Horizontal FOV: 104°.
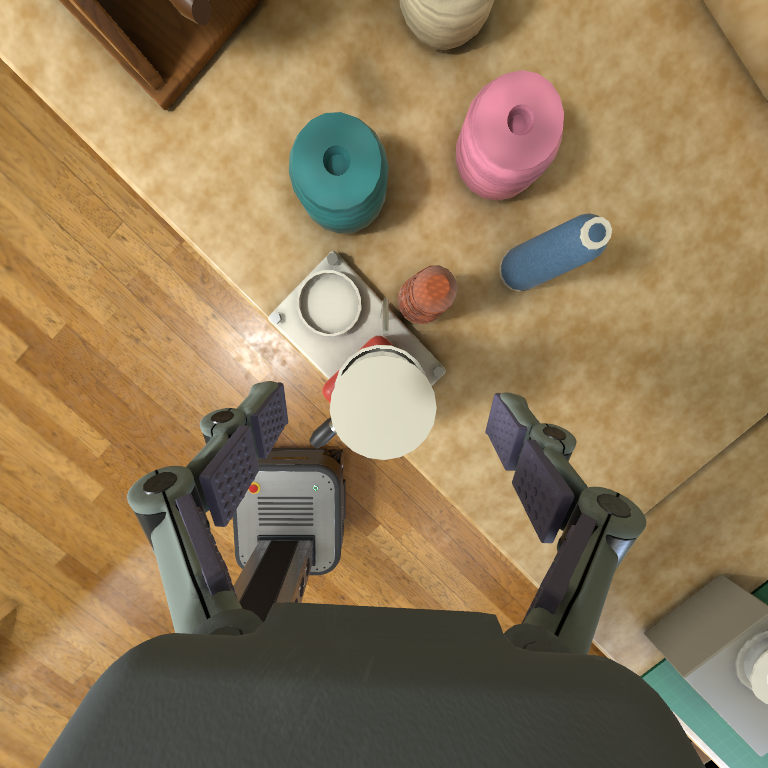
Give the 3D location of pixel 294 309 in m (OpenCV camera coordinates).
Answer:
(-0.111, -0.093, 0.373)

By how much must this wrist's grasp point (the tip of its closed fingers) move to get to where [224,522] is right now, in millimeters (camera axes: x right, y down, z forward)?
(-52, 31, -45)

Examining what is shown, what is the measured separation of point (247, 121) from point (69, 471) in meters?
1.762

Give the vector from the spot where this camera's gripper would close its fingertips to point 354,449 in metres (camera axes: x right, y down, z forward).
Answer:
(-0.024, 0.037, 0.089)

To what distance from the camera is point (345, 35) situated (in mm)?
341

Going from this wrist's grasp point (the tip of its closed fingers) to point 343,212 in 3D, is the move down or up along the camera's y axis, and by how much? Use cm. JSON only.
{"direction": "up", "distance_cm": 19.3}

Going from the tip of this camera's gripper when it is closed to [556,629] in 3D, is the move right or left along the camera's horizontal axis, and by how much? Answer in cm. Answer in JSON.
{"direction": "right", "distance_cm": 3.4}

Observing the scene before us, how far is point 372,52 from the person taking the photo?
1.129 feet

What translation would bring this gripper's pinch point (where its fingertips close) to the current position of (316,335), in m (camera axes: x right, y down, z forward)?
(-0.087, -0.075, 0.239)

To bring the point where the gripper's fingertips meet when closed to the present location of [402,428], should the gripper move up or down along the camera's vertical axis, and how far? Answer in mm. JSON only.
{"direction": "down", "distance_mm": 20}

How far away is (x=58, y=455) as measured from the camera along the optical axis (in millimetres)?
1344

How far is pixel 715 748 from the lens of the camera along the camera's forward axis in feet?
1.682

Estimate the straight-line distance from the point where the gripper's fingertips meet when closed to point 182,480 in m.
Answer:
0.082

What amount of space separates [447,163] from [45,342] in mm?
1762

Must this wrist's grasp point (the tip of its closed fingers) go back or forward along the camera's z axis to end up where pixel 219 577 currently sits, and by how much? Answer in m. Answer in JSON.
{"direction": "back", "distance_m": 0.076}

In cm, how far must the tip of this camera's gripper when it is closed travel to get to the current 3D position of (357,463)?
130.1

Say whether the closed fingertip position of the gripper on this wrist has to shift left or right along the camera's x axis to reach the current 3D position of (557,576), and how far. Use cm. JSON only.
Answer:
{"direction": "right", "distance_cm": 3.6}

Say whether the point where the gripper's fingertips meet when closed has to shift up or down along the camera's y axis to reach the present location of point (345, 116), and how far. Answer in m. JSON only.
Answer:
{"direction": "up", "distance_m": 0.278}

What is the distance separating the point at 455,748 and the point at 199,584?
0.055 m

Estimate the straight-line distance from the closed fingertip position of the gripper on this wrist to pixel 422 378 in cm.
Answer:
8.8
